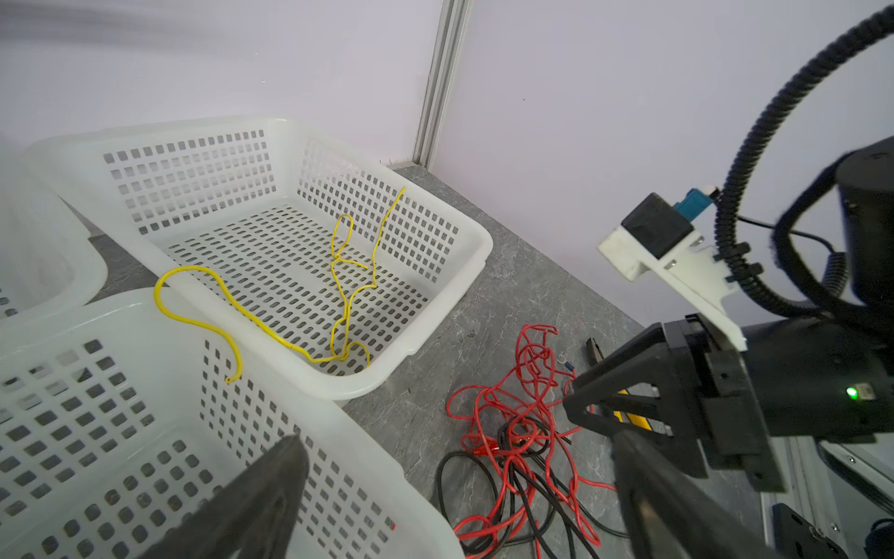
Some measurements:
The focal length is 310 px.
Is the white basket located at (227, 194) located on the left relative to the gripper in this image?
yep
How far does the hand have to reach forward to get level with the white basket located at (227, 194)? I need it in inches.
13.4 inches
